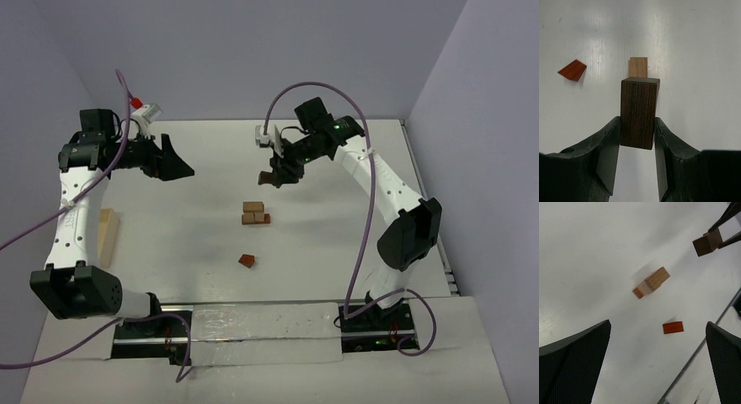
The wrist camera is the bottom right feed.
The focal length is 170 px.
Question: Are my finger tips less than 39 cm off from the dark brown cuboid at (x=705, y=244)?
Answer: Yes

